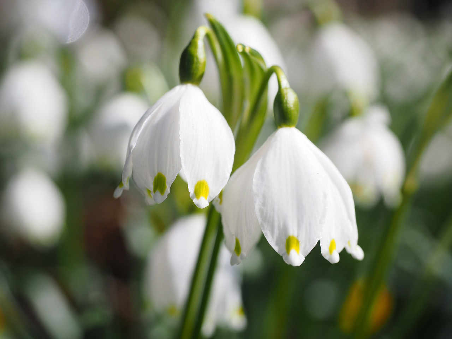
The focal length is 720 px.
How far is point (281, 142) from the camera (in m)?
0.103
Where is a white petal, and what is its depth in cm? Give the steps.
Position in the image: (290, 195)
Edge pixels: (286, 127), (295, 264)
Size in the image = sqrt((295 - 286)^2 + (264 - 127)^2) = 137 px
True size ≈ 1.9 cm
Depth = focal length * true size / size in the image = 720 * 1.9 / 137 = 10.0 cm
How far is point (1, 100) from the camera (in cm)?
19.3
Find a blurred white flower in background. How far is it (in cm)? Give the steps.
Position in the image: (368, 156)
Edge pixels: (354, 117), (390, 206)
Size in the image = sqrt((390 - 354)^2 + (206 - 117)^2) = 96 px
True size ≈ 2.1 cm
Depth = focal length * true size / size in the image = 720 * 2.1 / 96 = 15.8 cm
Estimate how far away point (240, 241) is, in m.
0.102
